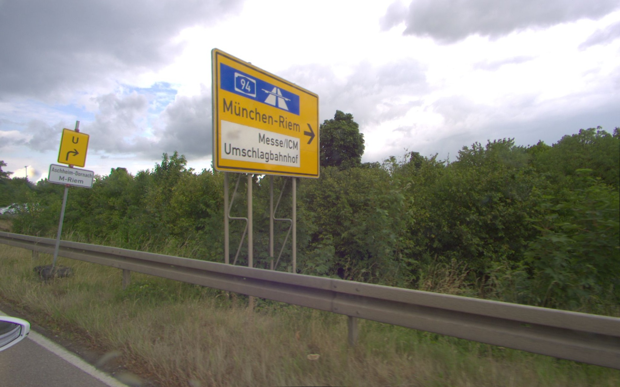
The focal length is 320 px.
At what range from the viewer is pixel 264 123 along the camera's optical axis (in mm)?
4682

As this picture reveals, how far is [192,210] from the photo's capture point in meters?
18.9

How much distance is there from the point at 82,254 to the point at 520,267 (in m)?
12.3

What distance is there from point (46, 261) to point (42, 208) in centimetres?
3479

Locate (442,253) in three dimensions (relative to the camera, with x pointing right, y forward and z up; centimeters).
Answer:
(518, 1246, -205)

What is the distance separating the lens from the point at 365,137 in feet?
66.8

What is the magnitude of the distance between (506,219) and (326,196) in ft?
25.7

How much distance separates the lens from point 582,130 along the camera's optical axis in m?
28.3

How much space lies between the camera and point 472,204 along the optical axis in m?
11.4

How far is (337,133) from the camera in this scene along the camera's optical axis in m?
19.3

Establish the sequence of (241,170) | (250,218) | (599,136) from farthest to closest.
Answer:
1. (599,136)
2. (250,218)
3. (241,170)

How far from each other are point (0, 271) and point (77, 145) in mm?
2740

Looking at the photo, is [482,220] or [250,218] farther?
[482,220]

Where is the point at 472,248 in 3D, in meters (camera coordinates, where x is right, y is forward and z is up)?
(5.48, 10.74, -1.59)

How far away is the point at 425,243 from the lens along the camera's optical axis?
12.0m

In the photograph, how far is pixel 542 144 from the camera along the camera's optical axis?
4677cm

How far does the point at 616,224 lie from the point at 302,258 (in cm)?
1110

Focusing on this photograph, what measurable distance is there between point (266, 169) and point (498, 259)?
934 cm

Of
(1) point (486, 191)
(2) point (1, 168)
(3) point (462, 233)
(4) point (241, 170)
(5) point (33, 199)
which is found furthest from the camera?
(2) point (1, 168)

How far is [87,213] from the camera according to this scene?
89.9 ft

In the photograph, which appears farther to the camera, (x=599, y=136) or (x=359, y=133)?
(x=599, y=136)

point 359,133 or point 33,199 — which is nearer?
point 359,133

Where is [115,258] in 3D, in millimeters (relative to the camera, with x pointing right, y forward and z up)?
(-3131, 5091, -912)
